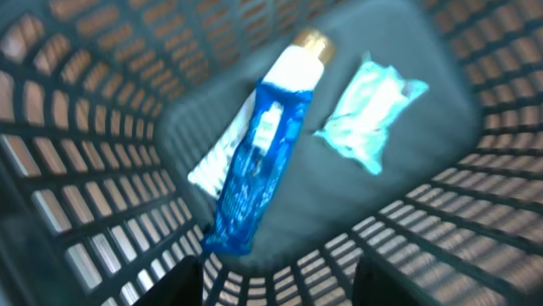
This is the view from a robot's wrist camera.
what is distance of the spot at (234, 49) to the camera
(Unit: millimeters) 347
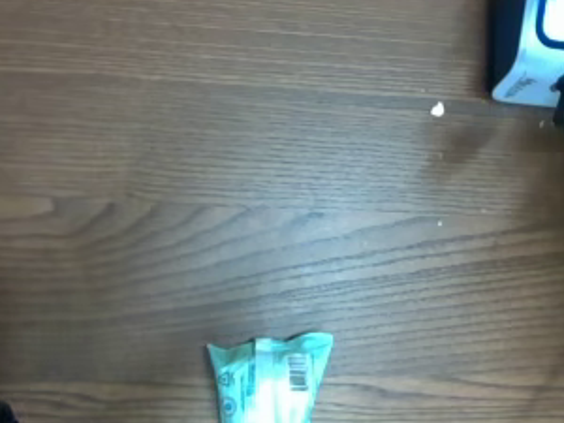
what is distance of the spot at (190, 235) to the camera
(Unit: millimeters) 441
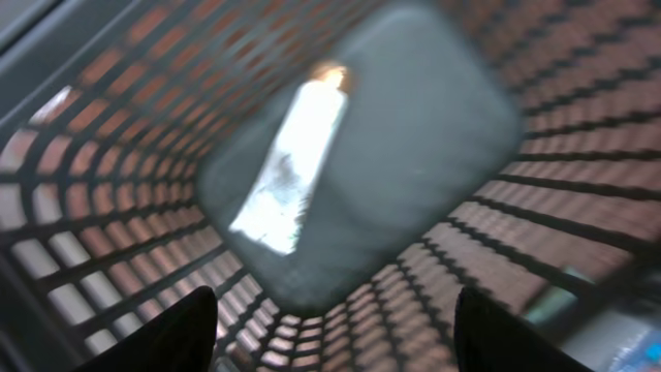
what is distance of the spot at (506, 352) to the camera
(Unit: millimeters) 63
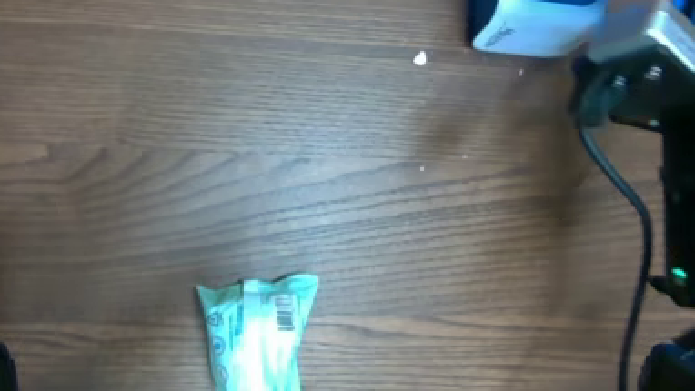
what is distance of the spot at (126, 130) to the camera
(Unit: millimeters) 421
